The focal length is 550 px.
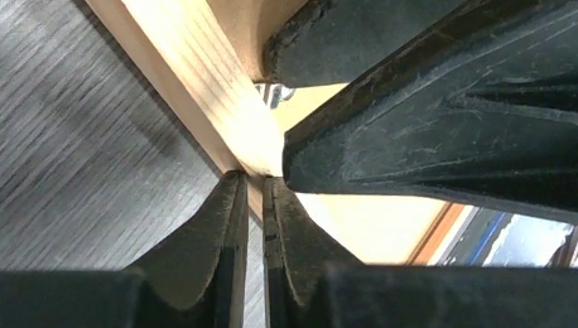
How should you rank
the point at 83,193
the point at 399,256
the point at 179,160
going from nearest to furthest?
the point at 83,193, the point at 179,160, the point at 399,256

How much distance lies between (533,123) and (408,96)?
0.027 meters

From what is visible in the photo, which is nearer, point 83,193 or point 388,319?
point 388,319

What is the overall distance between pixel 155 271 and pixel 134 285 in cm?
4.6

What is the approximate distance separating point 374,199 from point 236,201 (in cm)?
12.8

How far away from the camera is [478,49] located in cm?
9.0

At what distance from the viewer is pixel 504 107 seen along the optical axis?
99 mm

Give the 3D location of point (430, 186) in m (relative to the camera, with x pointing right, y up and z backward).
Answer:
(0.029, -0.004, -0.113)

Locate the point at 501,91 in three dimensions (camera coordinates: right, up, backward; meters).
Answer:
(0.038, 0.013, -0.099)

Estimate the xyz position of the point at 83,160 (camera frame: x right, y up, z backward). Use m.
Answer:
(-0.048, 0.001, -0.124)

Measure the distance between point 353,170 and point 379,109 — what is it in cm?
1.7

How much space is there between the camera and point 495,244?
528 mm

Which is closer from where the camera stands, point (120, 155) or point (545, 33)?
point (545, 33)

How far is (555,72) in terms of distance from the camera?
0.098 metres

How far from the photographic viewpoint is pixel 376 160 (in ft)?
0.362

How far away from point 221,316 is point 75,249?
7.4 centimetres

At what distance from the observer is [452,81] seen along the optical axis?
96 mm

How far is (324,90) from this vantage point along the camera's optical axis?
0.555ft

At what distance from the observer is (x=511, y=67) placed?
95mm

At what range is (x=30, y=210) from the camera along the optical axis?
0.391 ft

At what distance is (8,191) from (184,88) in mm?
43

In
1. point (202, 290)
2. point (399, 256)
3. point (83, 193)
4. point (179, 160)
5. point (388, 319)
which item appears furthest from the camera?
point (399, 256)

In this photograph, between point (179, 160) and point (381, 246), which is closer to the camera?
point (179, 160)
